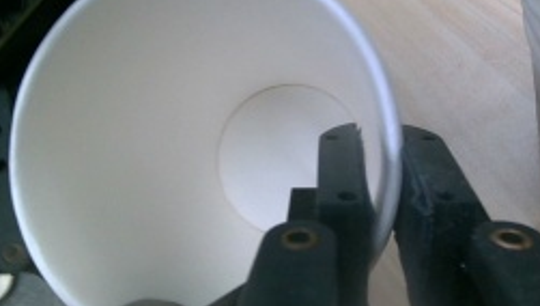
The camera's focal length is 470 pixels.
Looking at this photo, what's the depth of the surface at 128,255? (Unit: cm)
about 12.2 centimeters

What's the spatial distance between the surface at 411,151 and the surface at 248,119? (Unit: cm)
about 9.4 centimeters

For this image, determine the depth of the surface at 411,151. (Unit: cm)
about 8.9 centimeters

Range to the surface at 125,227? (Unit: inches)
about 4.9 inches

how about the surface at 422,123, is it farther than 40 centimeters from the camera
no

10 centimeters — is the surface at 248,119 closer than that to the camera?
no

